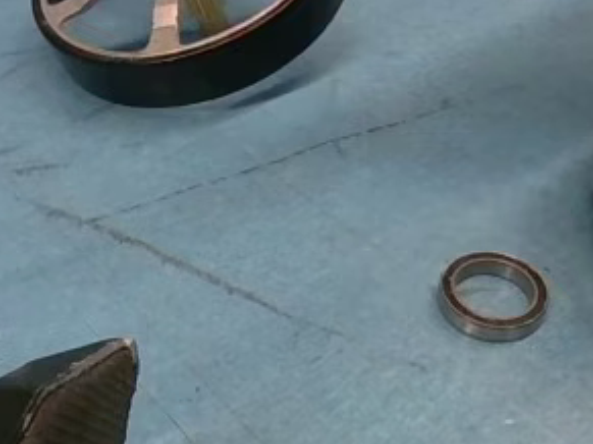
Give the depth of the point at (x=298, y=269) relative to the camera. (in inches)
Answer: 6.3 in or so.
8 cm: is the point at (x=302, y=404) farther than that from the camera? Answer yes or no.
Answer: Yes.
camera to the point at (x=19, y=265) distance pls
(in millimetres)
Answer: Around 166 mm.
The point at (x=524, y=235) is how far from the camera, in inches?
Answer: Its depth is about 6.5 in.
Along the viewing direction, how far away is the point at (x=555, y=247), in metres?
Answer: I'd say 0.162 m.
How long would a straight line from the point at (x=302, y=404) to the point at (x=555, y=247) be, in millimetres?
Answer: It's about 64 mm.
